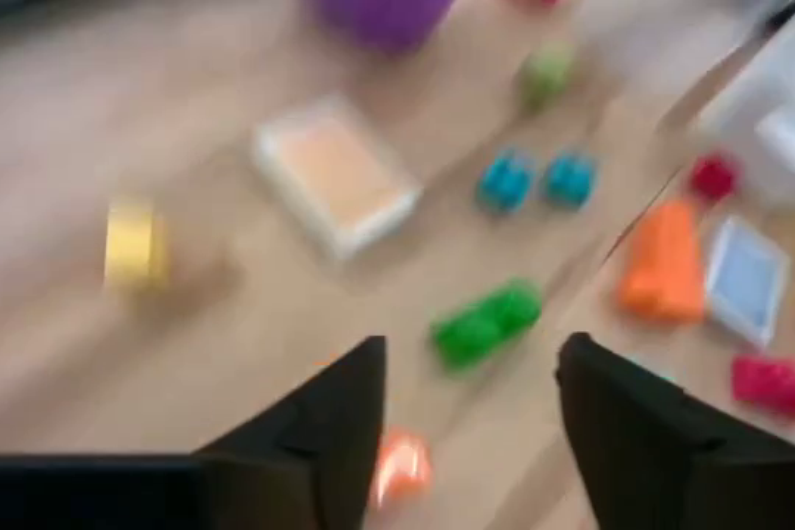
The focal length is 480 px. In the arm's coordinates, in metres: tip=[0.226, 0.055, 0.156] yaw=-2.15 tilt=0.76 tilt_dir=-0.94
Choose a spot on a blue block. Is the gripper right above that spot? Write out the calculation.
Blue block: pixel (573, 170)
Where the gripper would land: (348, 406)
Gap right in the image ≈ 0.156 m
Gap up in the image ≈ 0.173 m
Image right, in the arm's axes = (cos(yaw), sin(yaw)) = (cos(-2.15), sin(-2.15)) = (-0.547, -0.837)
Image up, in the arm's axes = (-sin(yaw), cos(yaw)) = (0.837, -0.547)
Move = gap right · image right + gap up · image up = 0.156 · (-0.547, -0.837) + 0.173 · (0.837, -0.547) = (0.059, -0.225) m
Goal = tip + move = (0.226, 0.055) + (0.059, -0.225) = (0.285, -0.170) m
Length of the move = √(0.059² + (-0.225)²) = 0.233 m
Lined up (within 0.02 m)? 0.233 ≥ 0.02, so no
